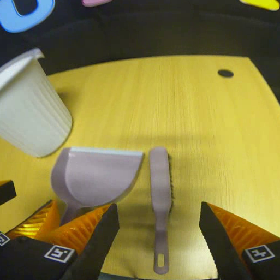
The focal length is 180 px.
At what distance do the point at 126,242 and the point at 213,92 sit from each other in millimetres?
466

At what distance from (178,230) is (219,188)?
11.8 cm

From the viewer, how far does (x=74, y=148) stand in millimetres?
400

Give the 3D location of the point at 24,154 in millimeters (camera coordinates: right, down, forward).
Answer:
(-358, 48, 453)

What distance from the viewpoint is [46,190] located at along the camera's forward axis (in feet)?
1.21

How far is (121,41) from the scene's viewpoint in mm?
536

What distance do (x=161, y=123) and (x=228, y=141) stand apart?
16.5 centimetres

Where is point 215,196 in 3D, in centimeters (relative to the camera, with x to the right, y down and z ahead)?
(13.9, 11.9, 28.8)

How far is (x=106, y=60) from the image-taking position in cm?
61.8

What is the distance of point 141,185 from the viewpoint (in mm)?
332

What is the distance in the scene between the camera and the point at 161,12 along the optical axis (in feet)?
1.38

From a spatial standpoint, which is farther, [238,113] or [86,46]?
[86,46]

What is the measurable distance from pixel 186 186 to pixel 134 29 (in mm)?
568

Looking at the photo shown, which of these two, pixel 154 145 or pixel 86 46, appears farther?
pixel 86 46

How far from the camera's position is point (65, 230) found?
0.348 feet

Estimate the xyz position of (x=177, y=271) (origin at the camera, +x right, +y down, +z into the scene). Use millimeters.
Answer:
(58, 263, 221)

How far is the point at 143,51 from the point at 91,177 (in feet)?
1.72

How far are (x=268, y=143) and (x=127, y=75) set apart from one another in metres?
0.49

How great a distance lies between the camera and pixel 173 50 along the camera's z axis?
0.57 meters

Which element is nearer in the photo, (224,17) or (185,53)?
(224,17)

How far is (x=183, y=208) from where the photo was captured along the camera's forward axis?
0.29m
